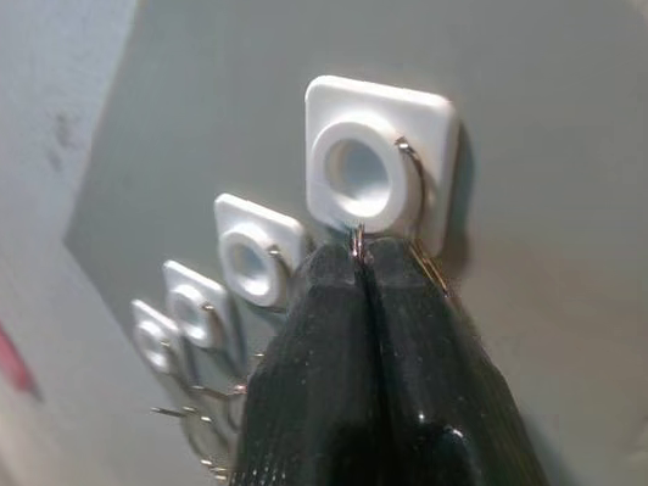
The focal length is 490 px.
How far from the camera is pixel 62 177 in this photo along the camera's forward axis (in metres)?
0.277

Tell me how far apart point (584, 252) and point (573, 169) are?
0.017 metres

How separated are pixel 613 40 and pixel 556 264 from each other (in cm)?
4.5

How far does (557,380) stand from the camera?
0.118 metres

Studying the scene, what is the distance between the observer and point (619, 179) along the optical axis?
0.091 m

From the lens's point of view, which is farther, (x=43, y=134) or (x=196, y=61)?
(x=43, y=134)

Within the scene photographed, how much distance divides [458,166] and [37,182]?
28.8 cm

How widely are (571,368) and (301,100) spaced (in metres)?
0.095

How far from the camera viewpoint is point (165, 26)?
16.5 centimetres

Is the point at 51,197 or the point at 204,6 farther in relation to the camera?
the point at 51,197

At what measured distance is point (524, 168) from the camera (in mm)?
101

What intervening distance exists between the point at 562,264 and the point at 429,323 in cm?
5.1

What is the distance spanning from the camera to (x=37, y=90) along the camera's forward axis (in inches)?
10.16

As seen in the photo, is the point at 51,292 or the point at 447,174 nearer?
the point at 447,174

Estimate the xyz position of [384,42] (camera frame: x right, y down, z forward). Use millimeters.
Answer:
(13, -45, 111)

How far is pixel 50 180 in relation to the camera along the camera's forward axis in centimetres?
29.3

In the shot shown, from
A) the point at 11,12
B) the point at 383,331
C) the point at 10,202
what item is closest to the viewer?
the point at 383,331

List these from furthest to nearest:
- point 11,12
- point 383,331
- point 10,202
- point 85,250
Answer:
point 10,202
point 85,250
point 11,12
point 383,331

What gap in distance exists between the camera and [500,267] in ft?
0.377

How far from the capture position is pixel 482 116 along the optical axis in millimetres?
103

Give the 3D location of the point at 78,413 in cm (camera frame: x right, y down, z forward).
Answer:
(-24.7, 17.1, 50.3)

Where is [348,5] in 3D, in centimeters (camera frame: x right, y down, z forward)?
(0.6, -5.5, 11.4)

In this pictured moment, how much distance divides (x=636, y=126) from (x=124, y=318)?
279 millimetres
